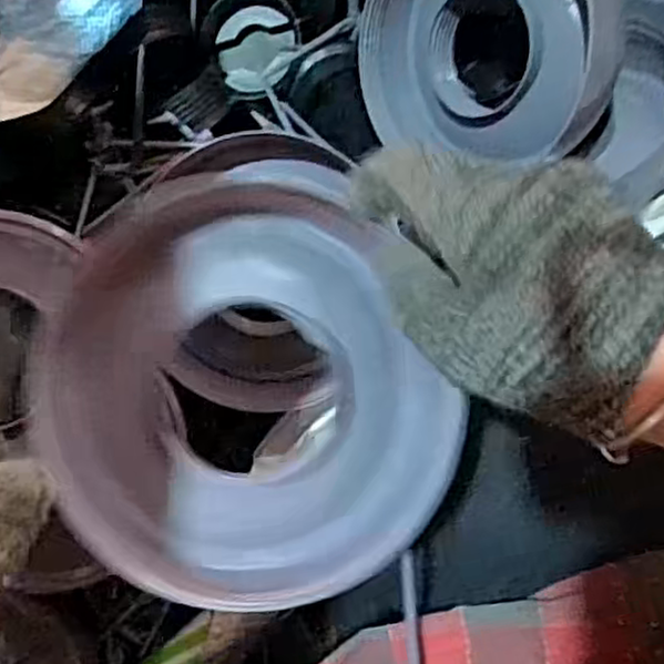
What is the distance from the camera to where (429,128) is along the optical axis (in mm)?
513

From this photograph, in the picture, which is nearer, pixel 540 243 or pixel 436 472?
pixel 540 243

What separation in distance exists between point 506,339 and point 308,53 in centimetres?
38.0

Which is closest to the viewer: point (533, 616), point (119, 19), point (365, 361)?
point (365, 361)

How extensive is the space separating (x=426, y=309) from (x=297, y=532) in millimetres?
115

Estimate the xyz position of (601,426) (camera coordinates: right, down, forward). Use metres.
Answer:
(0.082, 0.029, 0.249)

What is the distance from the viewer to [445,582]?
1.383ft

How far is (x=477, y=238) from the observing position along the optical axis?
24.3 centimetres

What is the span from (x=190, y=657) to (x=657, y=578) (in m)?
0.276

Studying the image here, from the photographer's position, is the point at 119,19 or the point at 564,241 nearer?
the point at 564,241

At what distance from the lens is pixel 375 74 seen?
52.2 cm

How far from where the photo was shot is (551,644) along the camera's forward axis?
1.245 feet

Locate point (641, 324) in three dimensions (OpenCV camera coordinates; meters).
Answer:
(0.091, -0.002, 0.241)

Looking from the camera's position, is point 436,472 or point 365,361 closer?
point 436,472

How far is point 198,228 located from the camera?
31.4cm

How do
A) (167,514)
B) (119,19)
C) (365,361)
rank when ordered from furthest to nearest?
1. (119,19)
2. (365,361)
3. (167,514)

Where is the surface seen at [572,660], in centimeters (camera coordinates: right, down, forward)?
(11.4, 15.6, 38.0)

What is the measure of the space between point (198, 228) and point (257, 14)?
34.6cm

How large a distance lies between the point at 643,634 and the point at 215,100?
429 mm

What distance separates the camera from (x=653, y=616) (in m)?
0.418

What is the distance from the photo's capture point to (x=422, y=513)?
0.990 feet

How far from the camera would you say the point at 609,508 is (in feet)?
1.265

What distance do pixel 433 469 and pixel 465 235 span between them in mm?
104
